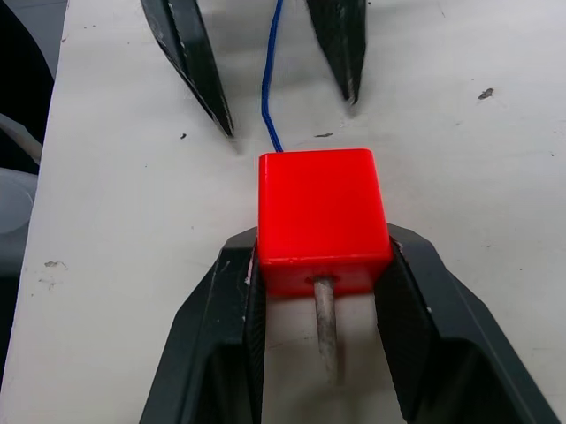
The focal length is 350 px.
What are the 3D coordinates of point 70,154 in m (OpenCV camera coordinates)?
(-0.074, -0.019, 0.120)

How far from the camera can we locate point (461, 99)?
0.122m

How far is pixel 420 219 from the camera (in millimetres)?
102

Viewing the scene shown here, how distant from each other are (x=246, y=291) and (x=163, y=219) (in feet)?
0.174

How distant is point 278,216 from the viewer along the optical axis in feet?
0.260

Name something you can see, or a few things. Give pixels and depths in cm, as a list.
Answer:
- red block [320, 216]: 7.9 cm

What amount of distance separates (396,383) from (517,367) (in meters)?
0.024

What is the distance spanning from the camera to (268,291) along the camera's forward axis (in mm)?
90

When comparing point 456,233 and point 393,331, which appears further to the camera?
point 456,233

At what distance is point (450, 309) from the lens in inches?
2.42

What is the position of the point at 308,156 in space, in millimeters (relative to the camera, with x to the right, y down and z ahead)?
(6, -13, 87)

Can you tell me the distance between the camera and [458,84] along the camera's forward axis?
12.5cm

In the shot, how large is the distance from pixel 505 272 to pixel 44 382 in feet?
0.403

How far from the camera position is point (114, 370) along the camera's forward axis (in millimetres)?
87

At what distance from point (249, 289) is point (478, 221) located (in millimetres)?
73

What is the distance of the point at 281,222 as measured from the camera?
0.257 ft

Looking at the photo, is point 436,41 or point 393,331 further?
point 436,41

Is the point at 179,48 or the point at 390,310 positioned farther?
the point at 179,48
